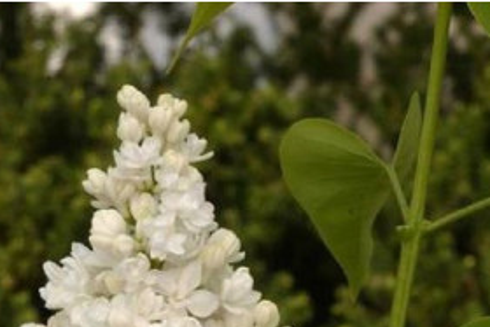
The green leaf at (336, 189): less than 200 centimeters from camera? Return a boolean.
true
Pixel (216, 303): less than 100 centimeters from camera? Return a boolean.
true
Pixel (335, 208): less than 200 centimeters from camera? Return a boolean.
true
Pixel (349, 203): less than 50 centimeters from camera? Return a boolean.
false
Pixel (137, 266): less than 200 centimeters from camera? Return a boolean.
true
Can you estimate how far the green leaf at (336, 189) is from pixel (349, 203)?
0.8 centimeters
